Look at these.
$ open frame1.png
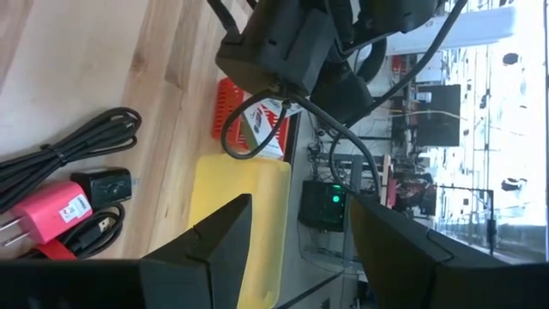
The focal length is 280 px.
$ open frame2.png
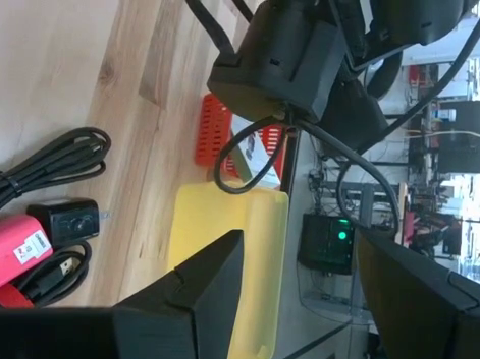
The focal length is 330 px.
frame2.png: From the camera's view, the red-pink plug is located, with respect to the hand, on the left.
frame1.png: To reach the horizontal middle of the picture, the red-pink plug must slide right.
